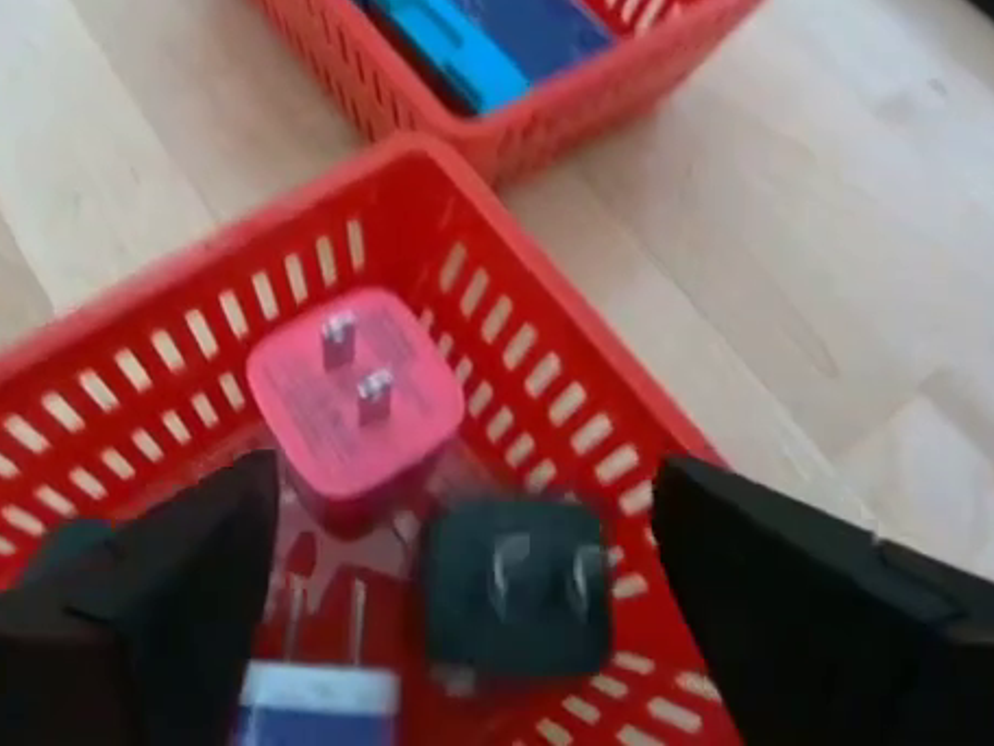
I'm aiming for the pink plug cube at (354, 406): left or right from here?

Left.

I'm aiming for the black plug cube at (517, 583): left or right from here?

Right.

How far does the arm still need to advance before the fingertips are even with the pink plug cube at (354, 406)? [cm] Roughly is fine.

2 centimeters.

